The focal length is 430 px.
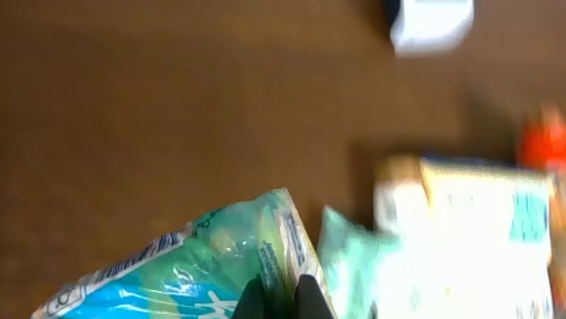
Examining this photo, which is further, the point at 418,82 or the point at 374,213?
the point at 418,82

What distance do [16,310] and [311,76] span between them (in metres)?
0.39

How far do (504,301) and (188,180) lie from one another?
1.149ft

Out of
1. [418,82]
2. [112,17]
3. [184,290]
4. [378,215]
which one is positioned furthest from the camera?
[418,82]

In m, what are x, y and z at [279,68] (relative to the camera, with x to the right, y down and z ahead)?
(-0.005, -0.109, 0.510)

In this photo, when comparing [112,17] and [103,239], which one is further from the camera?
[112,17]

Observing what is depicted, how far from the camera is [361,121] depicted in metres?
0.51

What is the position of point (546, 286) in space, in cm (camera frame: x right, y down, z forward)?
(26.6, 12.8, 42.7)

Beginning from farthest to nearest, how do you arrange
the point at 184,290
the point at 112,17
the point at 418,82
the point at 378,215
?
the point at 418,82, the point at 112,17, the point at 378,215, the point at 184,290

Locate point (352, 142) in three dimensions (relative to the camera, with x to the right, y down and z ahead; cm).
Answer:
(8.1, -2.0, 49.8)

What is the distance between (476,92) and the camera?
54.7cm

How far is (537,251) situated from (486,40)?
0.30 meters

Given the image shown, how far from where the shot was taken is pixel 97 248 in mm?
419

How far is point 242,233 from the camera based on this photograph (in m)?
0.11

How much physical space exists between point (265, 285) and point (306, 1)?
503 millimetres

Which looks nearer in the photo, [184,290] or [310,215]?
[184,290]

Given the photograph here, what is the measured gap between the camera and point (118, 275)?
11.4 centimetres

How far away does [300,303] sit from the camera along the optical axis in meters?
0.08

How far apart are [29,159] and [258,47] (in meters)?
0.28

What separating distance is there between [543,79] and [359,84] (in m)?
0.27

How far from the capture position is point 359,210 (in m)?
0.48

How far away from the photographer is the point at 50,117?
448 mm

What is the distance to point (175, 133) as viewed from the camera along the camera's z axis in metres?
0.47
